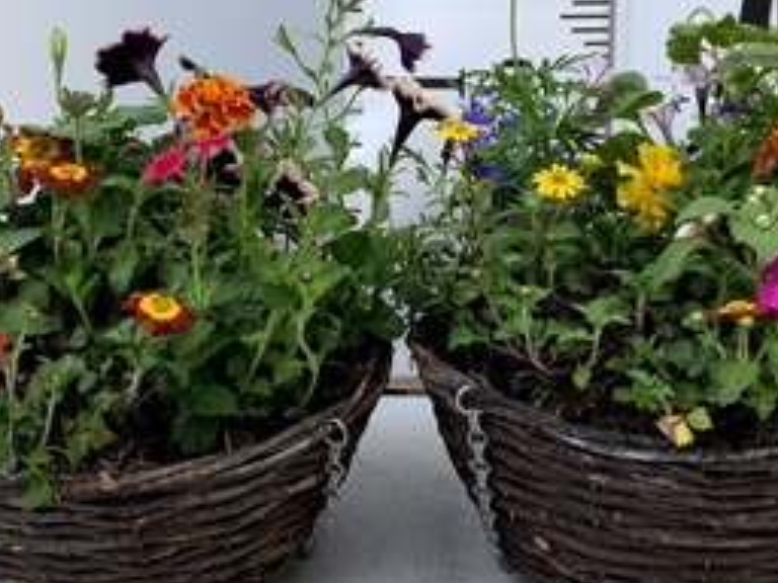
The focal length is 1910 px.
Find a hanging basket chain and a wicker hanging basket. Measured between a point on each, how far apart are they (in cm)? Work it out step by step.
Hanging basket chain: pixel (481, 475), depth ≈ 115.5 cm
Wicker hanging basket: pixel (673, 508), depth ≈ 107.4 cm
Gap in the image plane ≈ 10.4 cm
Depth gap = 115.5 − 107.4 = 8.1 cm
Distance = √(gap in the image plane² + depth gap²) = √(10.4² + 8.1²) = 13.2 cm
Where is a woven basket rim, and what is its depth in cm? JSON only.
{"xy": [670, 450], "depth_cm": 106.0}
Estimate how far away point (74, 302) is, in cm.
112.7
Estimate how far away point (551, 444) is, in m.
1.09
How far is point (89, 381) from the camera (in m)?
1.09
